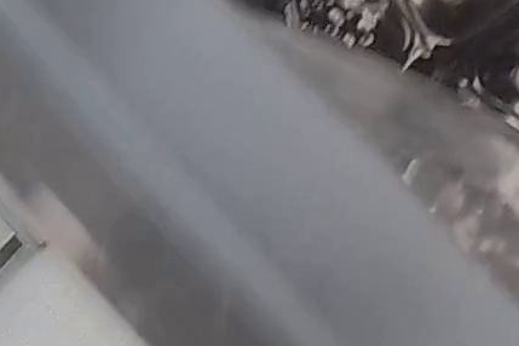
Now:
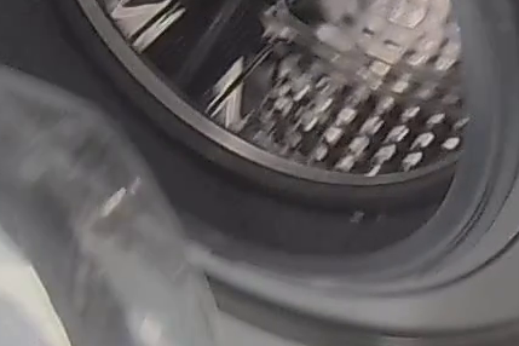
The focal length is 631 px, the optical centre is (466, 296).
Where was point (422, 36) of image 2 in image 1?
out of view
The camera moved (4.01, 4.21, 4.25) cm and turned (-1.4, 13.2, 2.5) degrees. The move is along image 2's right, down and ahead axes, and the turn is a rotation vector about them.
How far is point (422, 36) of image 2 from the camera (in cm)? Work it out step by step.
Same point in image 1: out of view, so can't triangulate
Estimated depth: about 51.5 cm
